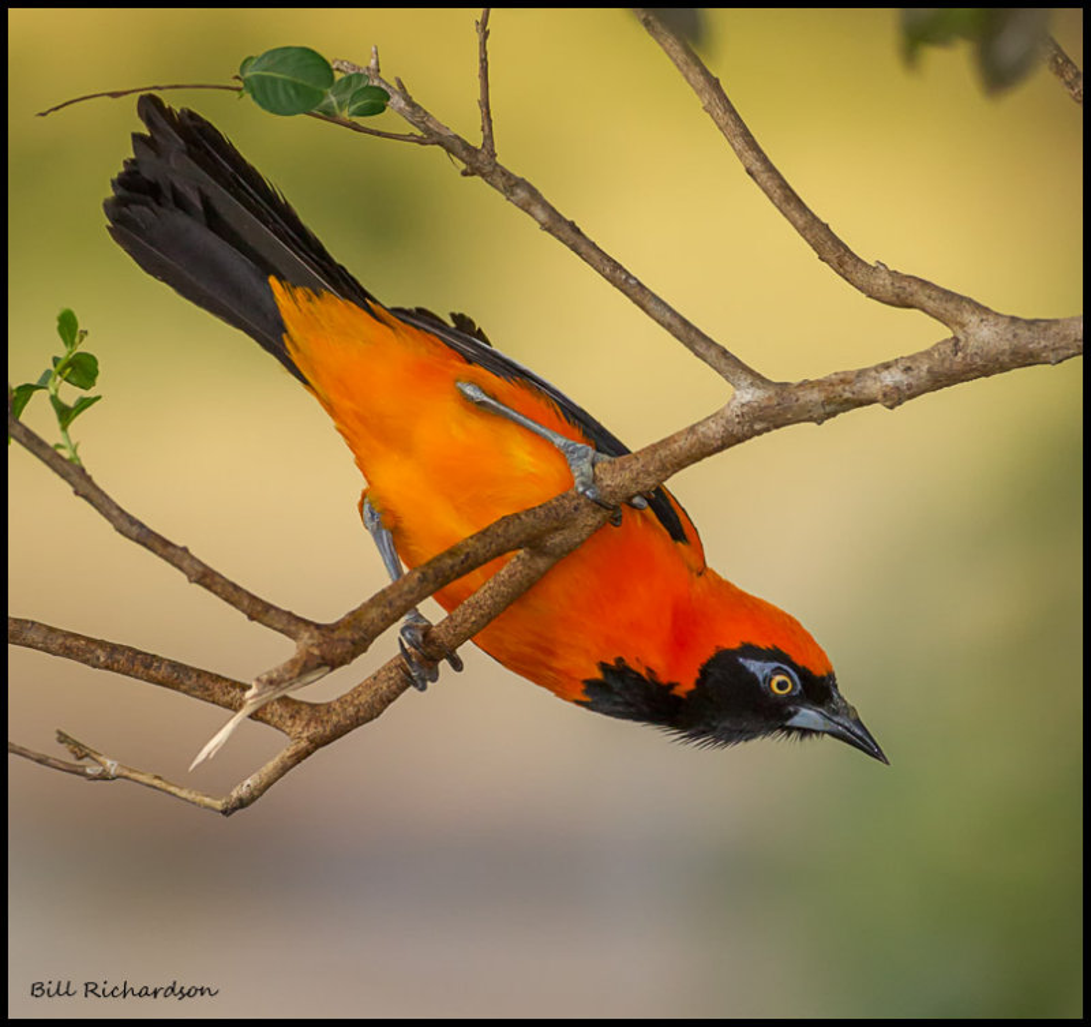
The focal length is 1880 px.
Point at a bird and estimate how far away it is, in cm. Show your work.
Pixel: (475, 465)
Endpoints: (126, 160), (884, 760)
Apparent size = sqrt((884 - 126)^2 + (760 - 160)^2) = 967 px
Actual size ≈ 22.4 cm
Distance = focal length * actual size / apparent size = 1880 * 22.4 / 967 = 43.5 cm
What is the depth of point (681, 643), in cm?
43.9
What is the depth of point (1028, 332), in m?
0.353
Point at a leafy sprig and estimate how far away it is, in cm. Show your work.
Pixel: (62, 375)
Endpoints: (53, 448), (74, 314)
Apparent size = sqrt((74 - 53)^2 + (448 - 314)^2) = 136 px
Actual size ≈ 2.6 cm
Distance = focal length * actual size / apparent size = 1880 * 2.6 / 136 = 35.9 cm
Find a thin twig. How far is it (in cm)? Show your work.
Pixel: (799, 210)
Endpoints: (636, 11), (963, 330)
Apparent size = sqrt((963 - 636)^2 + (330 - 11)^2) = 457 px
Actual size ≈ 9.2 cm
Distance = focal length * actual size / apparent size = 1880 * 9.2 / 457 = 37.8 cm
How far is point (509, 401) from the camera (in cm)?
44.0
